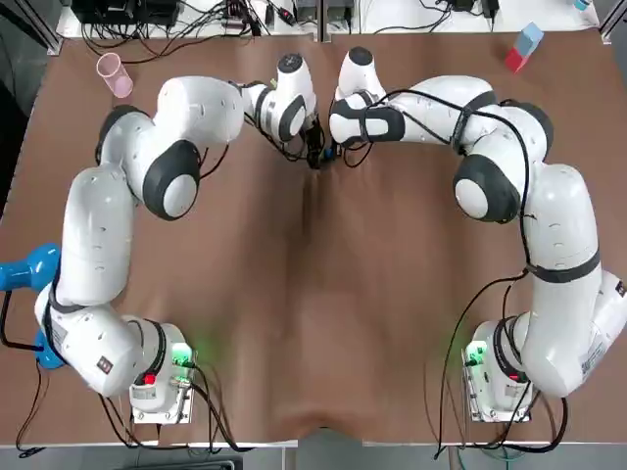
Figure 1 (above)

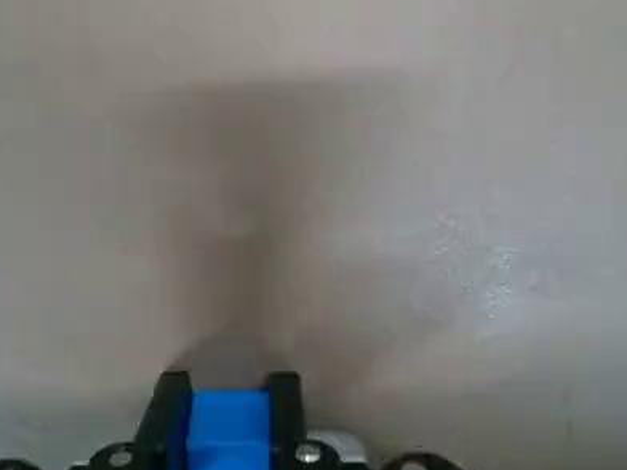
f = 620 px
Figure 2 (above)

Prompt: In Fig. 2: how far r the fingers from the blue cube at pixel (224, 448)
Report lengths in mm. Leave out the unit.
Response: 26

